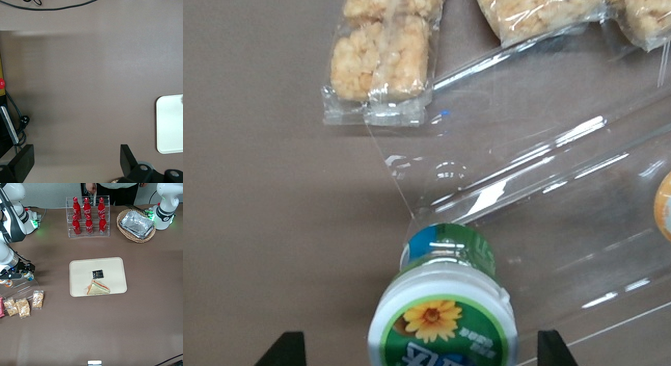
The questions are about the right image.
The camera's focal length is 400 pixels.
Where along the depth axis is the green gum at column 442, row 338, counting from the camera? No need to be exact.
0.14 m.

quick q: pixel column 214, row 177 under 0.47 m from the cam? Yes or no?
Yes.

